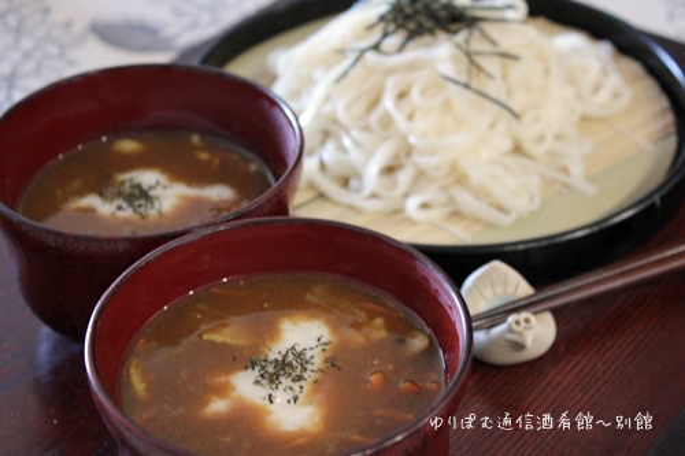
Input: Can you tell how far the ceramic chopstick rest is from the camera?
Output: Depth: 439 mm.
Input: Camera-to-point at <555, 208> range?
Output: Close to 544 mm.
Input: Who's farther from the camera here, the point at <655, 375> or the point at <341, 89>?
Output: The point at <341, 89>, it's more distant.
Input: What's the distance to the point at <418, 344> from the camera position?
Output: 396 mm.
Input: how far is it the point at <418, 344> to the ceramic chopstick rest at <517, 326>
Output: Estimated: 56 mm.
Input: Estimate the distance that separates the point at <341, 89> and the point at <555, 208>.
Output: Just about 117 mm.
